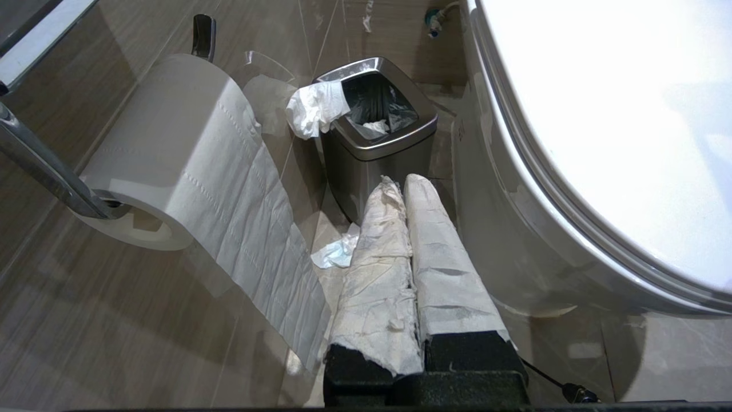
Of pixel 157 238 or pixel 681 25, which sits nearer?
pixel 157 238

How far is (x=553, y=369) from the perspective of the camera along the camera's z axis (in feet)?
2.199

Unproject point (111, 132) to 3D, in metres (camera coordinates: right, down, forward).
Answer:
(-0.129, -0.041, 0.186)

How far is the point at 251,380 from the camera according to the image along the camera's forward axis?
0.534 meters

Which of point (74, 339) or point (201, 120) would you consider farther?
point (74, 339)

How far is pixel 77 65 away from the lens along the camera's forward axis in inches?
8.57

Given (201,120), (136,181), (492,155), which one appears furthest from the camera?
(492,155)

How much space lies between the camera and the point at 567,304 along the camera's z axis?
63.2 cm

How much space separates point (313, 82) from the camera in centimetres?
65.8

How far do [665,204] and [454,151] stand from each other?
0.627m

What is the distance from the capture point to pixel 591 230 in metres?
0.349

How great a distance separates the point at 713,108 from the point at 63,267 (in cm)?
62.5

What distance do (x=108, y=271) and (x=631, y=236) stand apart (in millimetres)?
422

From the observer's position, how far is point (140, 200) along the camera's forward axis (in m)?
0.166

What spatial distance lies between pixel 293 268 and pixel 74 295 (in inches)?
6.73

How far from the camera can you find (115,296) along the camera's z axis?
10.36 inches

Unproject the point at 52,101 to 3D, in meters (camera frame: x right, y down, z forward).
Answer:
(-0.175, -0.062, 0.205)

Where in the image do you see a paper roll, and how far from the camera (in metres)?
[166,149], 0.183 metres
